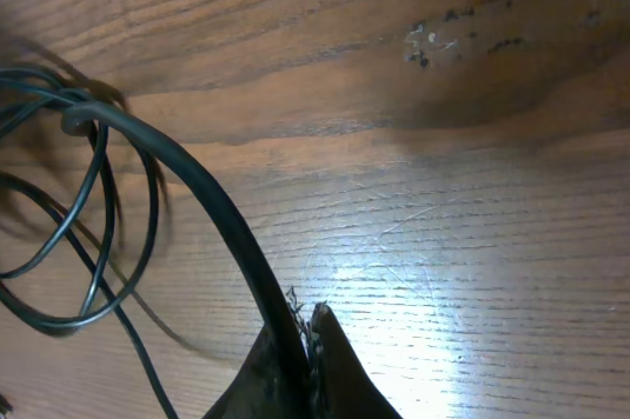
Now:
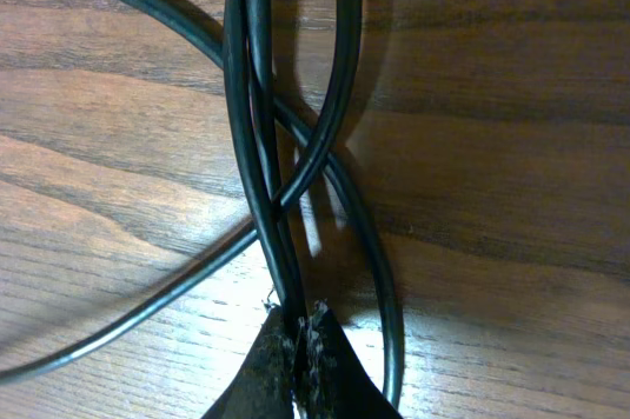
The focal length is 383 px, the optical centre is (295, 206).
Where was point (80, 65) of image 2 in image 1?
[130, 95]
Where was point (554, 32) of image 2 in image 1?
[326, 16]
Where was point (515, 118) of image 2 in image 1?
[324, 60]
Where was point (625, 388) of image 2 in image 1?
[431, 194]
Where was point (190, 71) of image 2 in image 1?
[179, 82]
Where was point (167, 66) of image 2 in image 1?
[169, 83]
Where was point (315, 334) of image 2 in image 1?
on the gripper
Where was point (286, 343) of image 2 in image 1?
on the gripper
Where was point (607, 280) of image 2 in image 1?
[396, 131]
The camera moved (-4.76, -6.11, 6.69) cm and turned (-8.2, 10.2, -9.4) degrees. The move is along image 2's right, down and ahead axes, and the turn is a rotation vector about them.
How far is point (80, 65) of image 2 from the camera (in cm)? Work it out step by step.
In image 1: (130, 95)
Lens distortion: small
Without the rotation = (130, 95) rotated by (8.2, -10.2, 9.4) degrees = (57, -19)
Disparity in y = -19 - 65 = -84 px
Pixels from centre = -19 - 206 = -225 px
Depth = (focal length * move down - pixels from centre * move ahead) / disparity = (383 * (-6.11) - (-225) * 6.69) / (-84) = (-2340.13 - (-1505.25)) / (-84) = -834.88 / (-84) = 9.9 cm
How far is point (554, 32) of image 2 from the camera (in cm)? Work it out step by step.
In image 1: (326, 16)
Lens distortion: small
Without the rotation = (326, 16) rotated by (8.2, -10.2, 9.4) degrees = (295, -54)
Disparity in x = 295 - 554 = -259 px
Pixels from centre = 295 - 295 = 0 px
Depth = (focal length * move right - pixels from centre * move ahead) / disparity = (383 * (-4.76) - 0 * 6.69) / (-259) = (-1823.08 - 0) / (-259) = -1823.08 / (-259) = 7.0 cm
